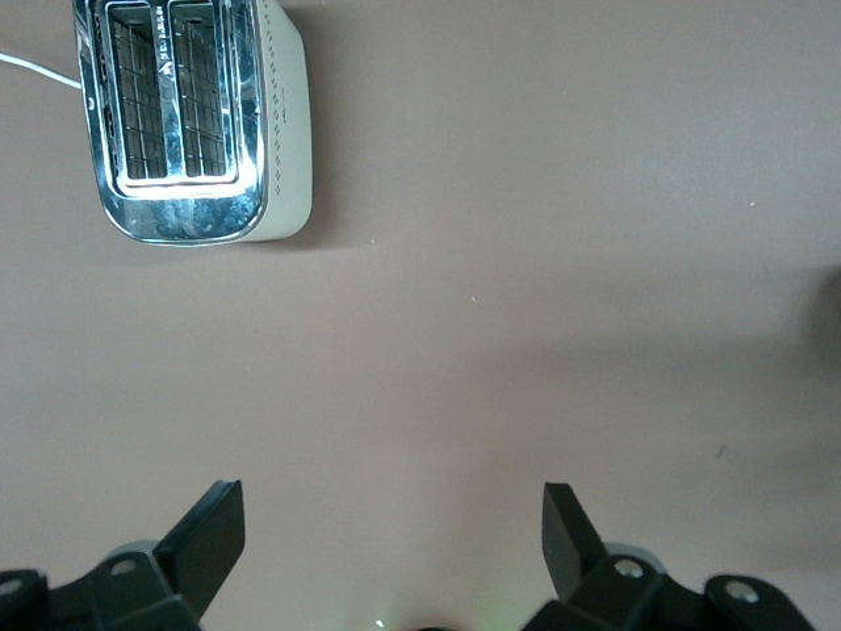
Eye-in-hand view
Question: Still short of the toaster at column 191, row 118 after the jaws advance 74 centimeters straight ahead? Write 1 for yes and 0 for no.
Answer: 0

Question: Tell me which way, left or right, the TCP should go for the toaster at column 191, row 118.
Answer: Left, I think.

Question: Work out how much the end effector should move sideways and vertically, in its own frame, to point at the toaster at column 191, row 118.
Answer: The gripper should go 19.9 centimeters to the left and 21.7 centimeters up.

